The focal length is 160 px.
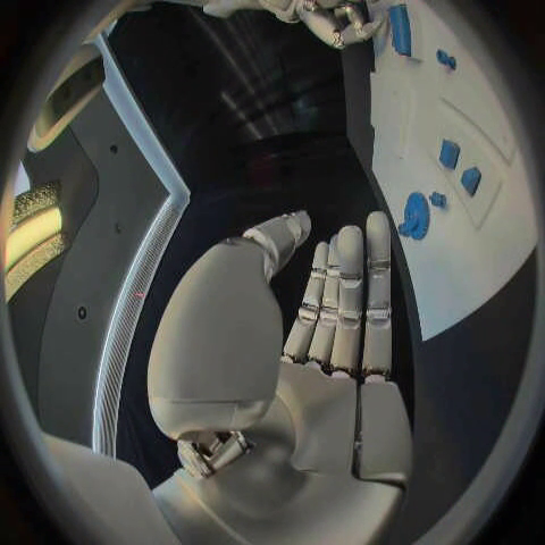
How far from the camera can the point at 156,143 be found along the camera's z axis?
119.8 centimetres

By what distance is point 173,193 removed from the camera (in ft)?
4.580

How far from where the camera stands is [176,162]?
1.449 meters

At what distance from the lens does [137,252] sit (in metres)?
1.068

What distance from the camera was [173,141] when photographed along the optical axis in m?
1.251

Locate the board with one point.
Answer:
(489,261)

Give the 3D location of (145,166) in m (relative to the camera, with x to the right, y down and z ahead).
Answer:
(-1.319, -0.871, 1.109)

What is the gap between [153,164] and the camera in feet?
3.897

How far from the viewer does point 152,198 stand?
3.929 feet

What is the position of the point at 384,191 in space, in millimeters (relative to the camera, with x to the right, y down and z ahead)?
(277, -163, 309)

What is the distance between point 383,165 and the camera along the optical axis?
27.9cm
